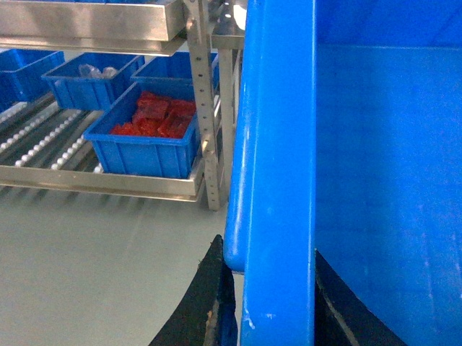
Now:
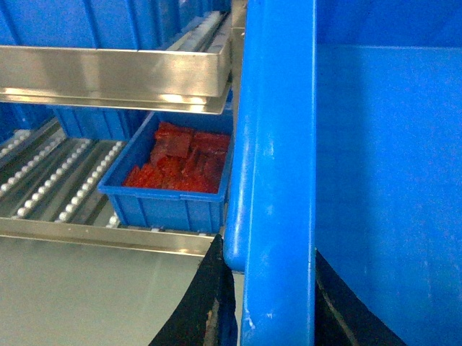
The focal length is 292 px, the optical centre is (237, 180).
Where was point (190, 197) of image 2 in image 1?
[160, 142]
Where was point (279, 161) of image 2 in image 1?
moved
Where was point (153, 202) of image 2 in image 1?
[129, 147]
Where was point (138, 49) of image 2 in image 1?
[105, 2]
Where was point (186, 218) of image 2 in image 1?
[158, 163]
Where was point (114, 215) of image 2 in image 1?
[98, 164]
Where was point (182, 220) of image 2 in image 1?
[155, 166]
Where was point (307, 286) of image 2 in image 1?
on the gripper
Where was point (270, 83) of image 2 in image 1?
moved
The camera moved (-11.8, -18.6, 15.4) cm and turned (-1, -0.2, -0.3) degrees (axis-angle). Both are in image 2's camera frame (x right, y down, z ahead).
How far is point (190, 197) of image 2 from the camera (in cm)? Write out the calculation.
Match in image 1: (160, 142)
Lens distortion: small
Corrected for the turn = (160, 142) rotated by (1, 0.2, 0.3) degrees = (161, 136)
Parallax in y = 136 - 197 = -61 px
Pixels from centre = 136 - 180 = -44 px
Depth = (focal length × move down - pixels from centre × move ahead) / parallax = (292 × (-18.6) - (-44) × 15.4) / (-61) = (-5431.2 - (-677.6)) / (-61) = -4753.6 / (-61) = 77.9 cm
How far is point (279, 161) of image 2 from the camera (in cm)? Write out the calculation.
Match in image 1: it moved, so can't triangulate
Estimated depth ≈ 7.0 cm
